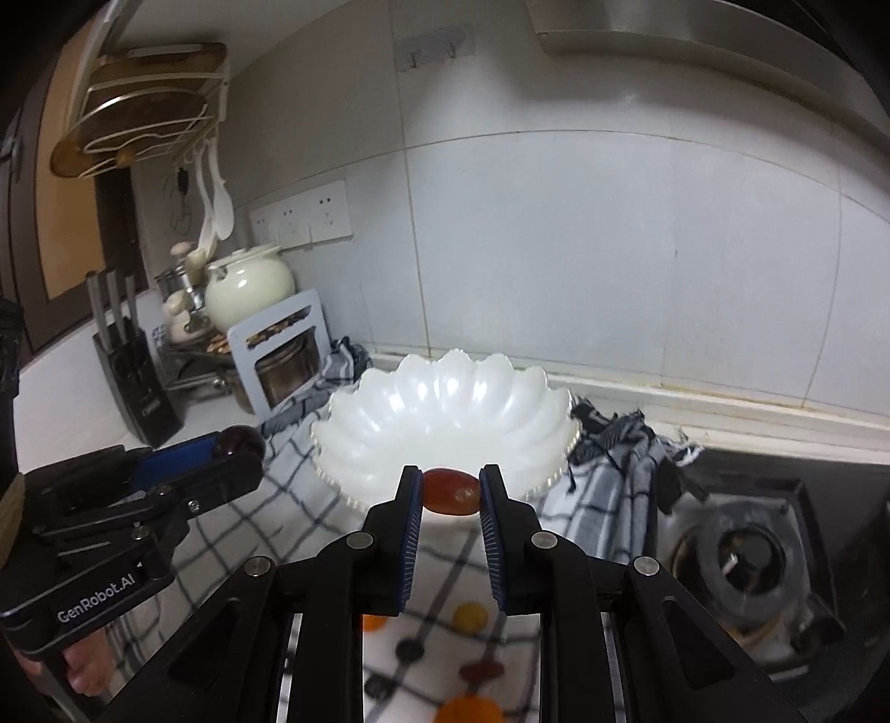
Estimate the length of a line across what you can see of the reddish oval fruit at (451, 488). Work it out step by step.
Actual size ≈ 1.8 cm
Endpoints: (450, 515), (452, 468)
Size in pixels = √((452 − 450)² + (515 − 468)²) = 47 px
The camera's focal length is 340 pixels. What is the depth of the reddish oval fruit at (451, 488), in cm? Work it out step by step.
Depth = focal length × actual size ÷ size in pixels = 340 × 1.8 ÷ 47 = 13.0 cm
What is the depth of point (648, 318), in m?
0.364
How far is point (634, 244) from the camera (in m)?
0.329
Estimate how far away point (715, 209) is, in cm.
26.1
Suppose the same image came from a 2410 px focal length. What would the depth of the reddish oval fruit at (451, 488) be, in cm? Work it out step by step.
Depth = focal length × actual size ÷ size in pixels = 2410 × 1.8 ÷ 47 = 92.3 cm
